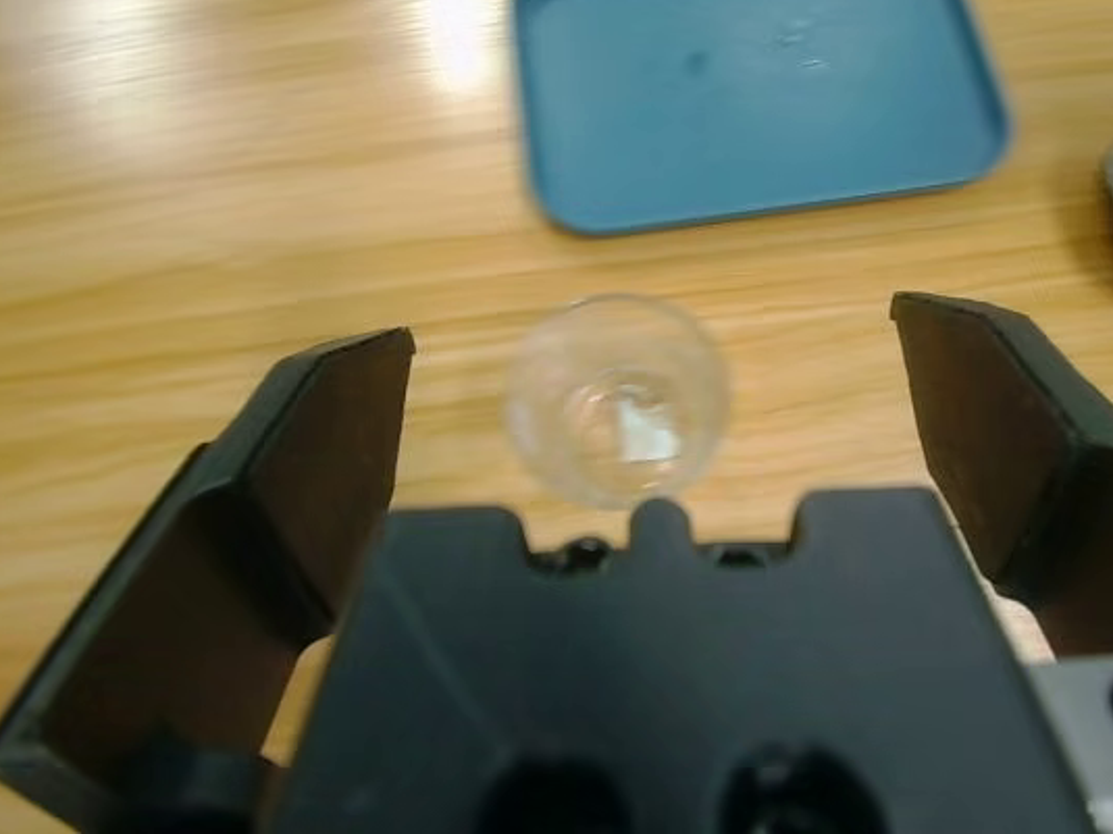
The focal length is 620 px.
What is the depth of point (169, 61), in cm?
33.6
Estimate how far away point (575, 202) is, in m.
0.304
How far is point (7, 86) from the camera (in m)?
0.335
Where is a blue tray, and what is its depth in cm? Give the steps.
Pixel: (762, 69)
Edges: (522, 102), (978, 38)
Apparent size = √((978 - 522)² + (102 - 38)²) = 460 px
Real size ≈ 23.7 cm
Distance = focal length · real size / apparent size = 620 · 23.7 / 460 = 31.9 cm
